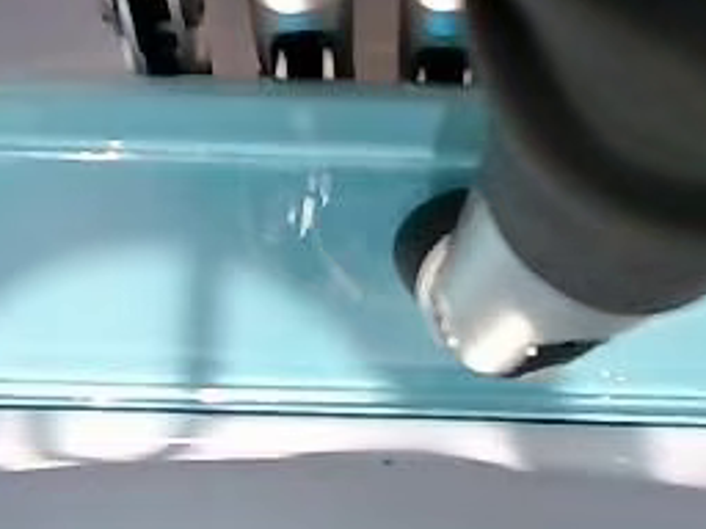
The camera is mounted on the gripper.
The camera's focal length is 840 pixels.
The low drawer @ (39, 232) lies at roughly 9.7cm from the camera.
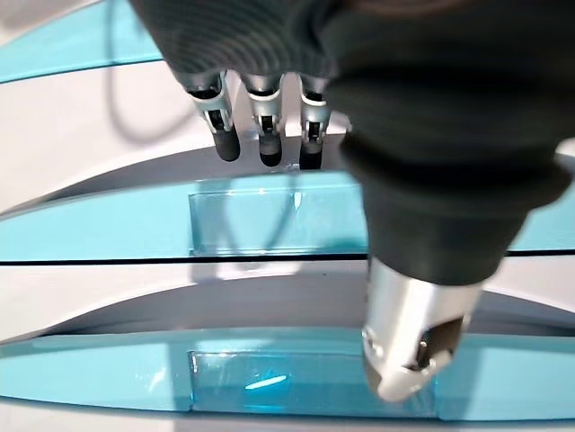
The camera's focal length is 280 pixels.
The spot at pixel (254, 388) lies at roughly 10.3cm from the camera.
